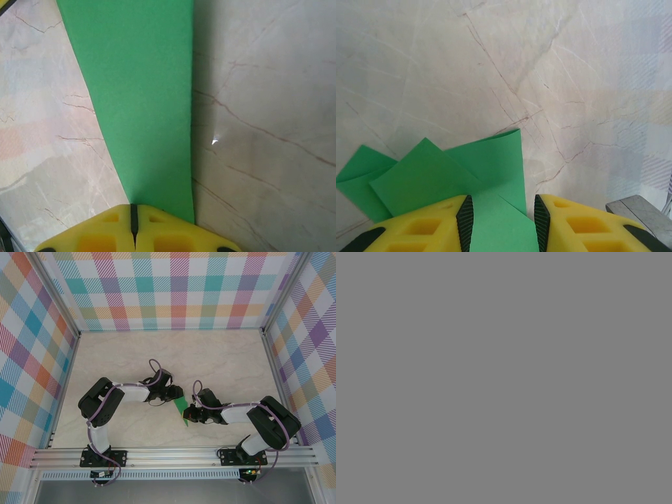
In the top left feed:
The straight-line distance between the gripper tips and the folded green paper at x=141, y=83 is fifty-one millimetres.
